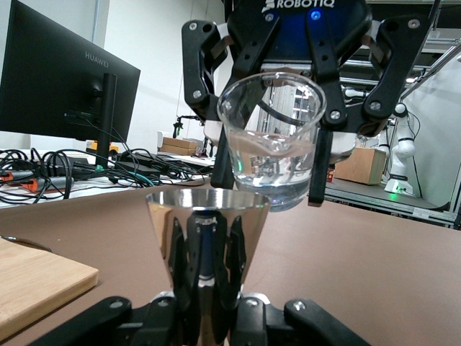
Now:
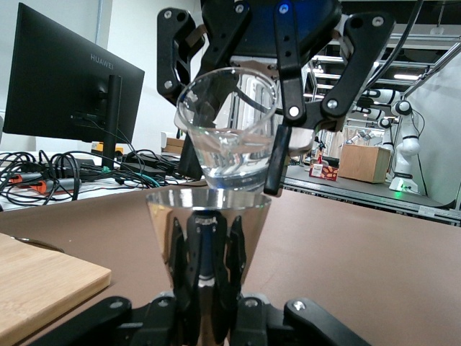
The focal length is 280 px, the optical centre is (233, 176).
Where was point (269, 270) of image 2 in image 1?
[260, 271]
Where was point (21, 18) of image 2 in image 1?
[14, 15]
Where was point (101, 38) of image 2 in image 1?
[98, 36]
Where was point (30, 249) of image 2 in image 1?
[16, 248]
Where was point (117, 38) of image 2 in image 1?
[115, 36]
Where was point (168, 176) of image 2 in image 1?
[163, 176]
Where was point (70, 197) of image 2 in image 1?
[61, 195]
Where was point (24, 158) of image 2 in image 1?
[16, 156]
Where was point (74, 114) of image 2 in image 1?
[68, 112]
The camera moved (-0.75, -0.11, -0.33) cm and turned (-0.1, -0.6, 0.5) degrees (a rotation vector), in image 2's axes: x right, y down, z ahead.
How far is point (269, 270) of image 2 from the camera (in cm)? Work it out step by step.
In image 1: (260, 271)
Lens distortion: small
Corrected for the turn = (260, 271) rotated by (0.1, 0.6, -0.5) degrees = (264, 270)
Shift in x = 264 - 269 = -5 px, too small to triangulate
Depth by eye ≈ 40.9 cm
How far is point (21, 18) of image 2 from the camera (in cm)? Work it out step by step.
In image 1: (14, 15)
Lens distortion: small
Corrected for the turn = (14, 15) rotated by (0.1, 0.6, -0.5) degrees = (17, 18)
Shift in x = 17 - 21 = -4 px, too small to triangulate
Depth by eye ≈ 67.5 cm
